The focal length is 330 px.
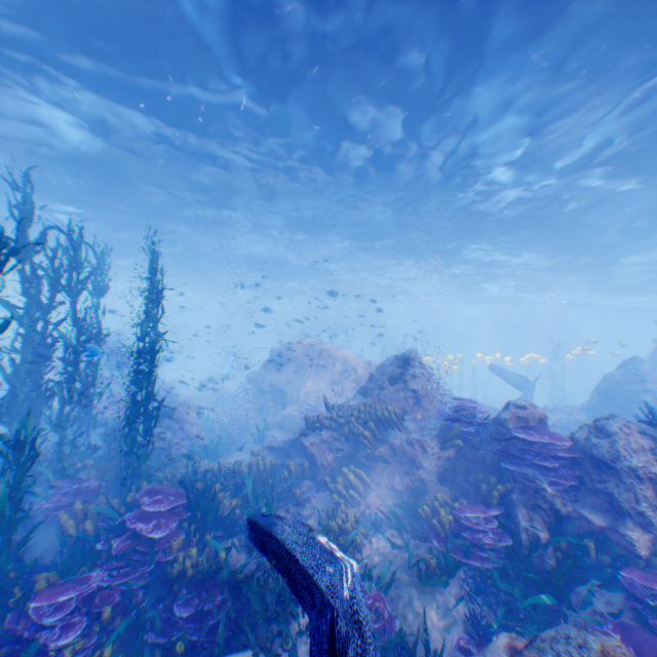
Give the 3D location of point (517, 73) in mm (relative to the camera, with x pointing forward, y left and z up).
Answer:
(9484, -5468, 7365)

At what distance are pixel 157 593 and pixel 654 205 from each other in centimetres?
2483

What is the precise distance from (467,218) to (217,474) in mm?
18086

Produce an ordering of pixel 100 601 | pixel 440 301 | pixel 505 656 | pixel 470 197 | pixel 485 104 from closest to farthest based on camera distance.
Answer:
pixel 505 656, pixel 100 601, pixel 485 104, pixel 470 197, pixel 440 301

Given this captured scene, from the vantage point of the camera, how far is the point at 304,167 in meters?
14.6

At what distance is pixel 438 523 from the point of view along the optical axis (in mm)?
6574

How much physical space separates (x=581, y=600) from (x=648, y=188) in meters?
18.1

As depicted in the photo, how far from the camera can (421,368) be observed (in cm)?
1081

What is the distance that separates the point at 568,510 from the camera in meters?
6.33

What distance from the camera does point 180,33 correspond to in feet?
28.6

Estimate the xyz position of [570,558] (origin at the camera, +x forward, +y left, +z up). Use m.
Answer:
(5.98, -4.40, -4.20)

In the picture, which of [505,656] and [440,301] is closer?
[505,656]

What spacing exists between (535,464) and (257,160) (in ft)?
47.5

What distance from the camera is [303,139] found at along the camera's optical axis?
41.6 ft

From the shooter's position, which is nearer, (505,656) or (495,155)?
(505,656)

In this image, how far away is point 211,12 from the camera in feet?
26.7

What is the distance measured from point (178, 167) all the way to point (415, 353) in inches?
524

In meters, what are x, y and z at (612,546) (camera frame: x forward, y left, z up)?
(5.34, -4.61, -3.55)

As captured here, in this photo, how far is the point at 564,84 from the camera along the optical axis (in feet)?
32.1

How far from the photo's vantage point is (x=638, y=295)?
35.8 metres

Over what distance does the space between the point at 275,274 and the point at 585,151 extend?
25.7 meters

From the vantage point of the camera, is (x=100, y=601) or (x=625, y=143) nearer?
(x=100, y=601)

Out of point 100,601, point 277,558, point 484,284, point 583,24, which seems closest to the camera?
point 277,558
